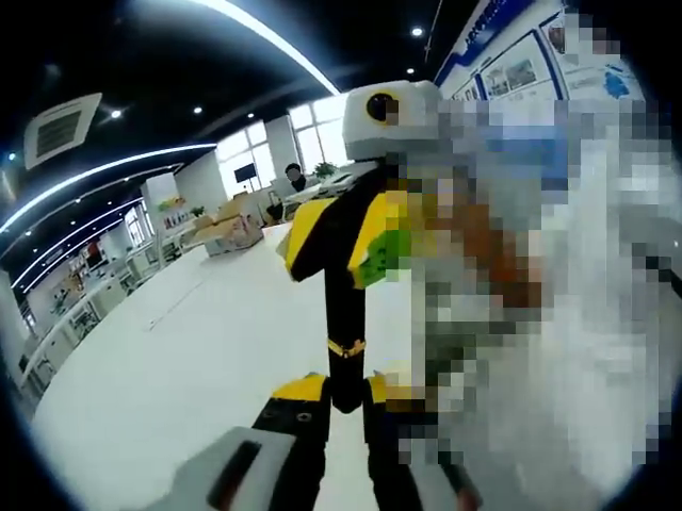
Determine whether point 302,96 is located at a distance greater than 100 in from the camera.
yep
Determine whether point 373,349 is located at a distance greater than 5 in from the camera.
yep
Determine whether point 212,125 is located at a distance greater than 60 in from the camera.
yep
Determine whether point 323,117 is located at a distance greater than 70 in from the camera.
yep
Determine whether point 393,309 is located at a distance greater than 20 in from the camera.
nope
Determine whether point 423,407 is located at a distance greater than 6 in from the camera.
nope
